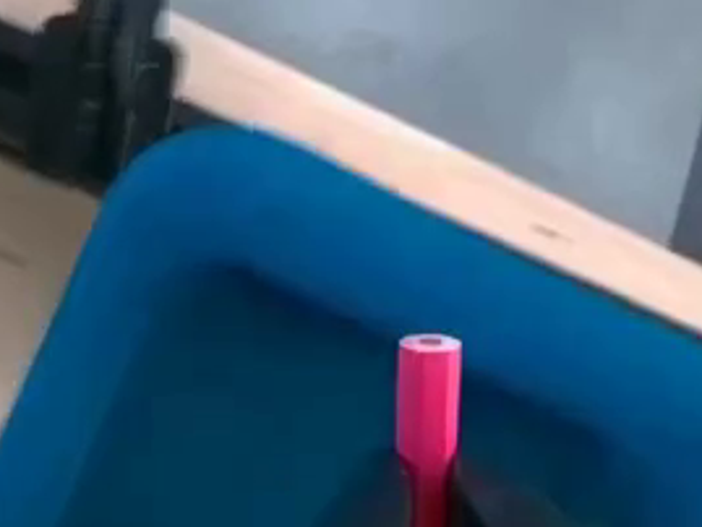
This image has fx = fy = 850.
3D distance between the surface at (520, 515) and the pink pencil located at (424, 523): 1.0 cm
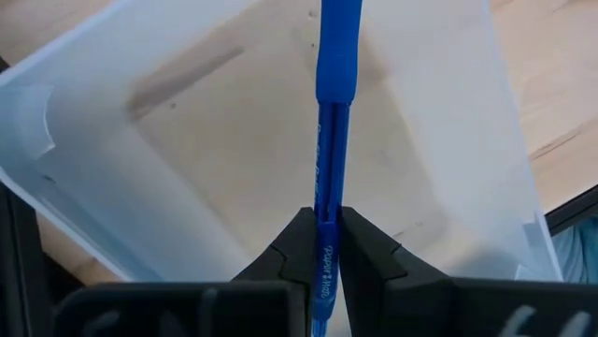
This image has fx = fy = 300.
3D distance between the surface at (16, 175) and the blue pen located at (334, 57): 14.4 cm
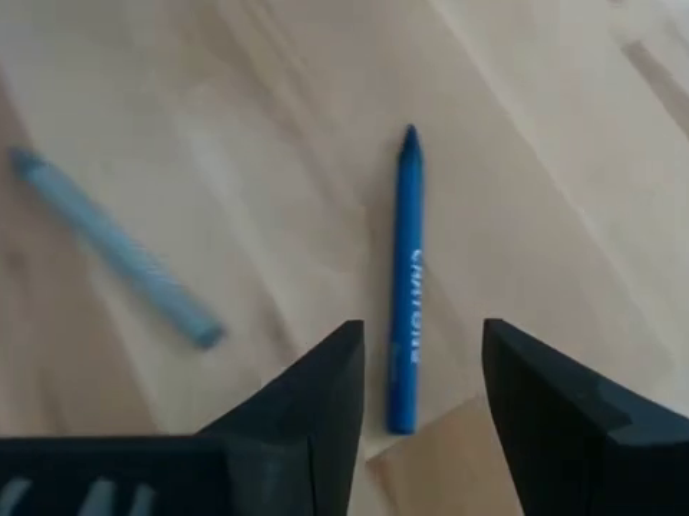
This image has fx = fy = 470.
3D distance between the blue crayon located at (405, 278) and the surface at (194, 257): 6.3 cm
